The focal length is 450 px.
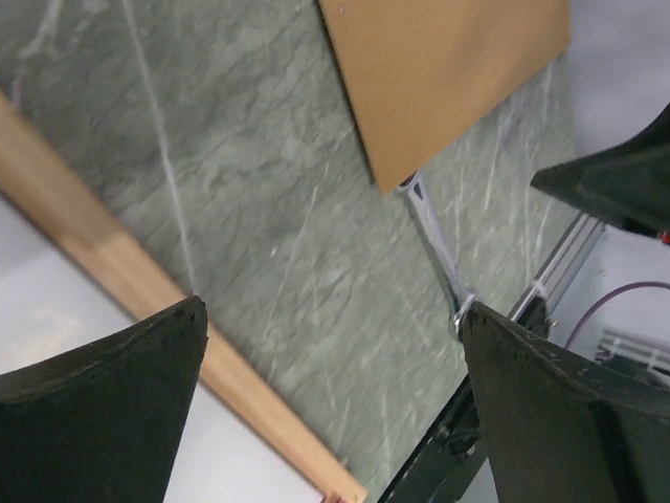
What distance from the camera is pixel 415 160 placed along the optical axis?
0.302 m

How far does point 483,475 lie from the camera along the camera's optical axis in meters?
0.507

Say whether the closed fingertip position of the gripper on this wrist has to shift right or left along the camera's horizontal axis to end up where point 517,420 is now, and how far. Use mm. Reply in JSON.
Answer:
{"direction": "right", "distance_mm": 40}

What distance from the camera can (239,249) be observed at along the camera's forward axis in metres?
0.241

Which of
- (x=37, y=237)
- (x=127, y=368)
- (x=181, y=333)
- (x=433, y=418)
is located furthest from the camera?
(x=433, y=418)

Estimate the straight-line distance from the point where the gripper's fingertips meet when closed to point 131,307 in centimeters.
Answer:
10.6

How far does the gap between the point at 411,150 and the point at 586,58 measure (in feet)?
1.047

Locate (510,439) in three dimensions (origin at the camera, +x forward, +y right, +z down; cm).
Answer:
(10.2, 4.1, 4.3)

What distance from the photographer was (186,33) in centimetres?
20.1

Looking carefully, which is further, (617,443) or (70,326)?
(70,326)

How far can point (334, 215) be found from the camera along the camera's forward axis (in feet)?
0.920

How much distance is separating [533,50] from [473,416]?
0.346 metres

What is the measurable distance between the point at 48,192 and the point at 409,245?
236mm

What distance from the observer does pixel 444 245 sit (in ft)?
1.189

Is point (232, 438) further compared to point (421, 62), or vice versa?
point (421, 62)

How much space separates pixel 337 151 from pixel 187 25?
4.14 inches

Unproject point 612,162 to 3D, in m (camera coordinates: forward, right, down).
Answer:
(0.228, 0.145, -0.046)

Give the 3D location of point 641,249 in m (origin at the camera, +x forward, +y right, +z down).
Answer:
(0.603, 0.424, -0.002)

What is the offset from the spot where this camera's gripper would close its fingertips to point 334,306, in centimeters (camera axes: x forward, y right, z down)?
(14.7, 0.0, 1.8)

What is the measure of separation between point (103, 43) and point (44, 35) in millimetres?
20

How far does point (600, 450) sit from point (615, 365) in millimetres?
784

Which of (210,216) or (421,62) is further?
(421,62)

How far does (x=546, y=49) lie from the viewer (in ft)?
1.336

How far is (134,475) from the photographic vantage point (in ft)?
0.331

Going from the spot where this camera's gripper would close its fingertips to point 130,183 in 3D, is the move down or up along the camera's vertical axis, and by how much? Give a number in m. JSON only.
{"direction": "up", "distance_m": 0.048}

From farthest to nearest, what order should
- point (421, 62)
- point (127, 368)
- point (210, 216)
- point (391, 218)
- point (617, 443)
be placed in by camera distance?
point (391, 218)
point (421, 62)
point (210, 216)
point (127, 368)
point (617, 443)

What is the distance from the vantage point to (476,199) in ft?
1.271
